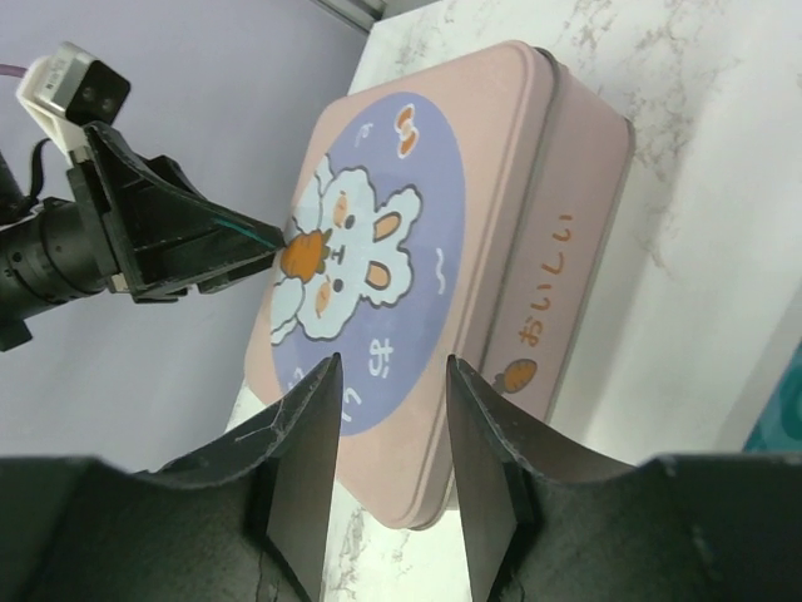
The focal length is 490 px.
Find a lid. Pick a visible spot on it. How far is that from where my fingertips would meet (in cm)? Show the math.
Where the fingertips would meet: at (392, 370), depth ≈ 14.9 cm
Lid: at (385, 279), depth ≈ 21.1 cm
Forward = object depth − fingertip depth = 21.1 − 14.9 = 6.2 cm
Right of the fingertips ≈ -0.4 cm
Down from the fingertips ≈ -3.1 cm
Straight-line distance = √(forward² + right² + down²) = √(6.2² + (-0.4)² + (-3.1)²) = 6.9 cm
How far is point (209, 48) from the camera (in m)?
0.46
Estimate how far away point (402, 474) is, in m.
0.18
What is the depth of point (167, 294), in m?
0.30
